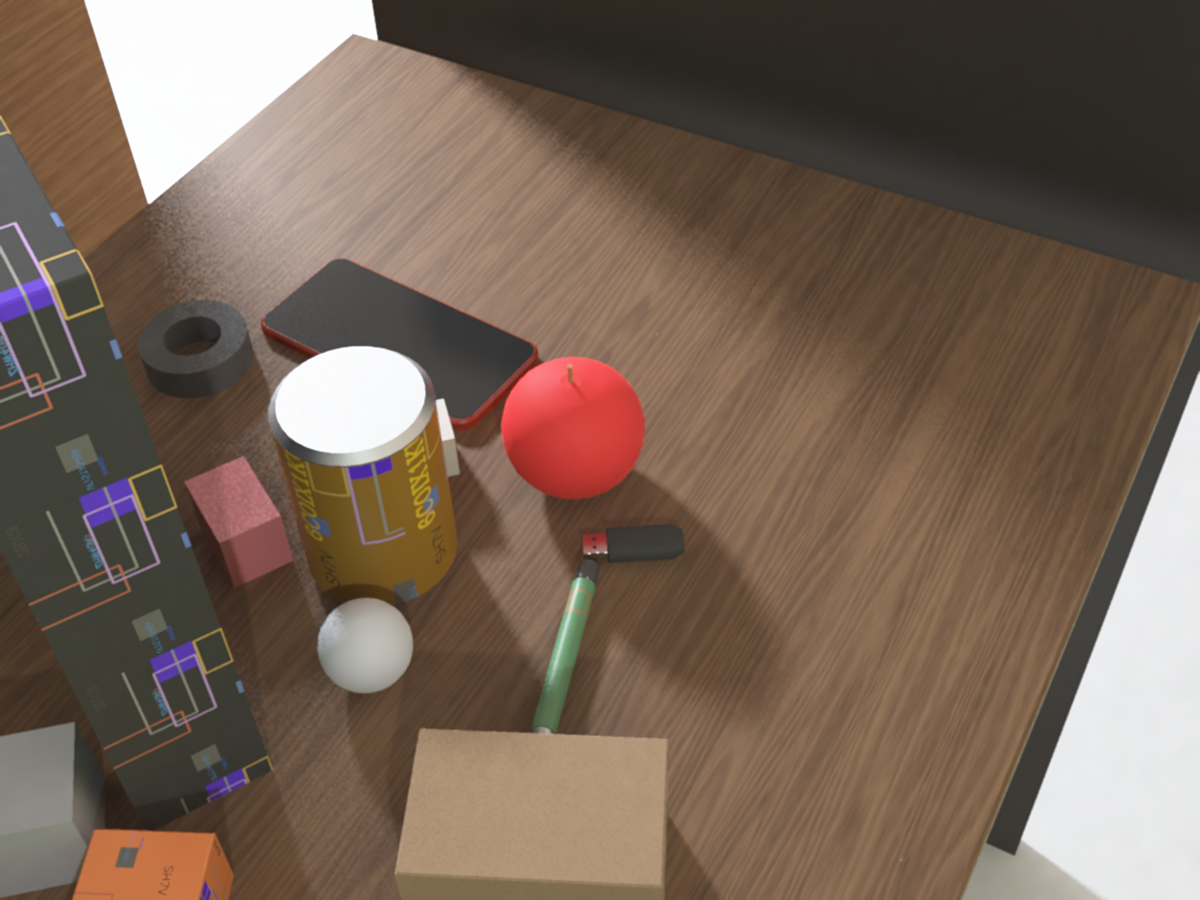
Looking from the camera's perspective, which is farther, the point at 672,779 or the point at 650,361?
the point at 650,361

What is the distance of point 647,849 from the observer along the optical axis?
0.555m

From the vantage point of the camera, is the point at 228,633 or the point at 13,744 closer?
the point at 13,744

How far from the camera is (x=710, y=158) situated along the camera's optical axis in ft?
3.109

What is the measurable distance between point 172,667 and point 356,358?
0.169 meters

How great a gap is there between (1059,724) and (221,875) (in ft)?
2.802

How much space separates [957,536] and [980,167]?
298mm

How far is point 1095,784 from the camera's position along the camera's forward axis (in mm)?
1474

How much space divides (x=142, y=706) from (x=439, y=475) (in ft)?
0.558

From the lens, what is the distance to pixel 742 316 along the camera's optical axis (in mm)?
845

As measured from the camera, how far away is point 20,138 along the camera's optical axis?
3.926 ft

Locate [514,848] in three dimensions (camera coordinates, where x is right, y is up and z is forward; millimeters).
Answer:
(-32, -151, 557)

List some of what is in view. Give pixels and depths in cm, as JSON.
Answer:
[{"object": "plug", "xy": [635, 543], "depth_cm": 72.0}]

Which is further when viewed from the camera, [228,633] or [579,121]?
[579,121]

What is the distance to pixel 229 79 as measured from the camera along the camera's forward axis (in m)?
2.373

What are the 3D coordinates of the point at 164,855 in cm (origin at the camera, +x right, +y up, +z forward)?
(-17.3, -16.1, 58.3)

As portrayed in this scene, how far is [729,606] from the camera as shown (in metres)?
0.706

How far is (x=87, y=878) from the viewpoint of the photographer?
22.72 inches
